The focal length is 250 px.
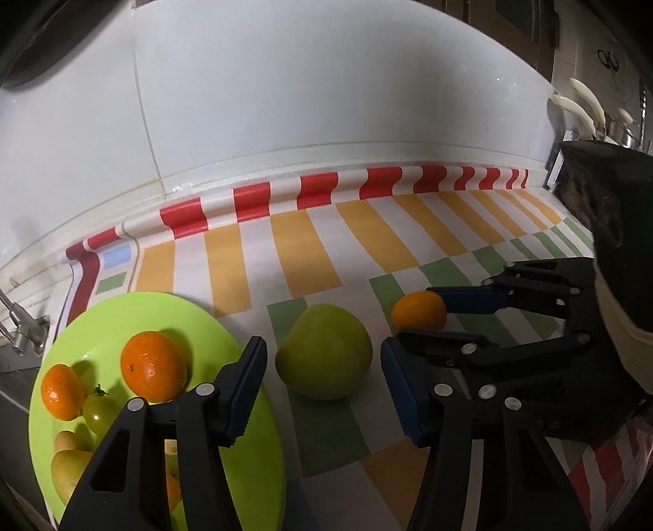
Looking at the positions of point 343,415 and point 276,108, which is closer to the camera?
point 343,415

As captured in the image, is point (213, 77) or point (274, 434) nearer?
point (274, 434)

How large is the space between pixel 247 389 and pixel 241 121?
216 millimetres

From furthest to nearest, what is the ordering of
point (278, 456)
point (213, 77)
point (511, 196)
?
point (511, 196) → point (213, 77) → point (278, 456)

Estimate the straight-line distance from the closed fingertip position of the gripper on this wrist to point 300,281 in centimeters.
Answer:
6.9

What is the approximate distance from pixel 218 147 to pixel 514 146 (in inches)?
18.35

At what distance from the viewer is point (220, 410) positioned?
0.068m

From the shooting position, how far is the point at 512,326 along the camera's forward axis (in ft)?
0.521

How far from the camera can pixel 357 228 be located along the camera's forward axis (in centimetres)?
23.5

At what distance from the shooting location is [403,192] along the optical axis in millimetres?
281

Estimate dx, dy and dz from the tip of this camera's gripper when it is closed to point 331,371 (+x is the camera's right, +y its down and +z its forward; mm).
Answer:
(4, 6, -26)

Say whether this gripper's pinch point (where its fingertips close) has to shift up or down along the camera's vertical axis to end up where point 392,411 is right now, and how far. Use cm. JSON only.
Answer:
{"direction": "down", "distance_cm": 4.1}

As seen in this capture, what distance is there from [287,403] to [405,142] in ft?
0.954

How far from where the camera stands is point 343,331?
4.32 inches

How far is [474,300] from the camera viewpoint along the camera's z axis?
0.136m

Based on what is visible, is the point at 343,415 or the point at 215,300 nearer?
the point at 343,415

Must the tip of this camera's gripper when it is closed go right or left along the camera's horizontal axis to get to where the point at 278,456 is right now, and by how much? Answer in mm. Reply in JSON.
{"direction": "left", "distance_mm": 20}

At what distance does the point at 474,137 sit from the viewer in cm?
27.6

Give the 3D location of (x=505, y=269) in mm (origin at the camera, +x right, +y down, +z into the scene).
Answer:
(125, -6, 139)

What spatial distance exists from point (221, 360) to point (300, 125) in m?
0.214

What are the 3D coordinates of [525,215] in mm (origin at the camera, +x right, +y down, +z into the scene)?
(311, -96, 284)

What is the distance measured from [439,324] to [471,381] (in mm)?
56

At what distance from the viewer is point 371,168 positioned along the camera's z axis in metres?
0.243

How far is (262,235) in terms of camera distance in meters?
0.226

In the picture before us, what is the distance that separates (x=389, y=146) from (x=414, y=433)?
0.281 metres

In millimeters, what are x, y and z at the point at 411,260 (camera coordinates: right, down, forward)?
(76, -15, 206)

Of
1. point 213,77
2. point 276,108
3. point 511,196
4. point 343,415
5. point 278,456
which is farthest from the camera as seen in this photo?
point 511,196
